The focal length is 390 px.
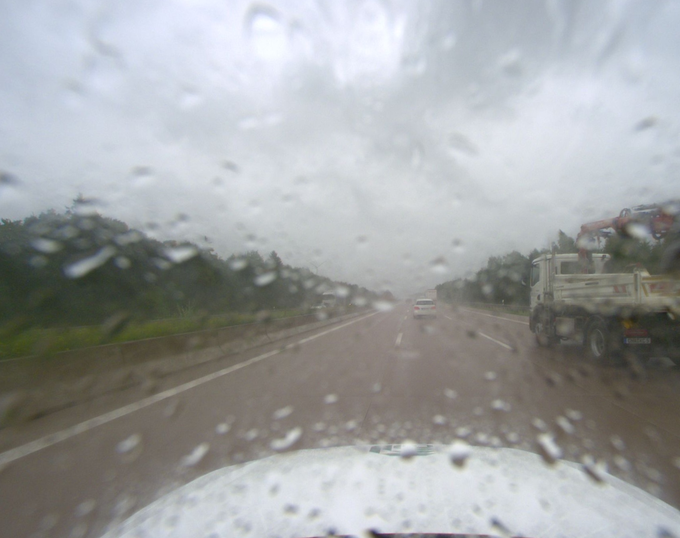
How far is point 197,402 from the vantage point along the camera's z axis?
20.2ft

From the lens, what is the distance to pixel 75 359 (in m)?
6.83

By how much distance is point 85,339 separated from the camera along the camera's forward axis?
23.3 feet

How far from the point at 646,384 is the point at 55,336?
957 cm

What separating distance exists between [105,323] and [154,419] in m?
4.90

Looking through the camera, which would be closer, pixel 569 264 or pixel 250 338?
pixel 569 264

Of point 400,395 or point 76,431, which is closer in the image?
point 76,431

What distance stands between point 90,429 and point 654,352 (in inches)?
325

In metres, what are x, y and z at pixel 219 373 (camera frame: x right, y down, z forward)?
(-2.49, 2.23, 8.67)

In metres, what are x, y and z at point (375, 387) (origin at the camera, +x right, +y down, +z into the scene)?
(0.63, 1.94, 6.30)

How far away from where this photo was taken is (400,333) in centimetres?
1662

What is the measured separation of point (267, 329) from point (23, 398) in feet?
30.0

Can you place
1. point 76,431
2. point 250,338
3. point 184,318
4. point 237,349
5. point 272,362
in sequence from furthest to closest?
point 250,338 → point 237,349 → point 184,318 → point 272,362 → point 76,431

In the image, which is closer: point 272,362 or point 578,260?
point 272,362

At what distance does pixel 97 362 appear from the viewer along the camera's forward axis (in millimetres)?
7204

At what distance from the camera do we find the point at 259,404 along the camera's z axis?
5.79 m

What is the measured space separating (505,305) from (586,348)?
115ft

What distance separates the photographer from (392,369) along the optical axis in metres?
8.41

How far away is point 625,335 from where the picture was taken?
6174mm

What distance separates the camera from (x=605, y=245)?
8.35 metres

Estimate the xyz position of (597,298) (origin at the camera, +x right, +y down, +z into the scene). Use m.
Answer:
(5.53, 0.61, 7.56)

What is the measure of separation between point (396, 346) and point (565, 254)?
5.70 metres

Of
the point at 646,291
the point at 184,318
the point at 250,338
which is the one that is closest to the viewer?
the point at 646,291
